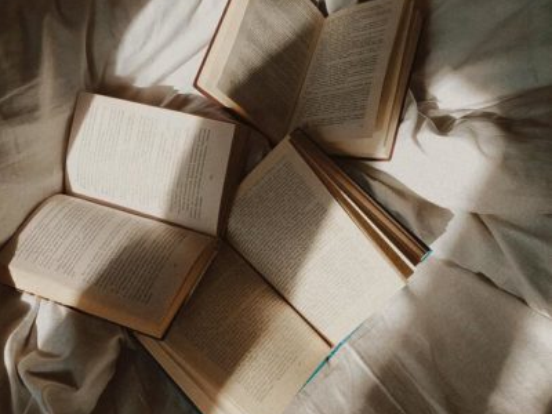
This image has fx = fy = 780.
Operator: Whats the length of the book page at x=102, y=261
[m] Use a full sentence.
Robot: The estimate for the length of the book page at x=102, y=261 is 0.182 meters.
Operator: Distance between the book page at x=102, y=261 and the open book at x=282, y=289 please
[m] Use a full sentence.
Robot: The Euclidean distance from the book page at x=102, y=261 to the open book at x=282, y=289 measures 0.178 meters.
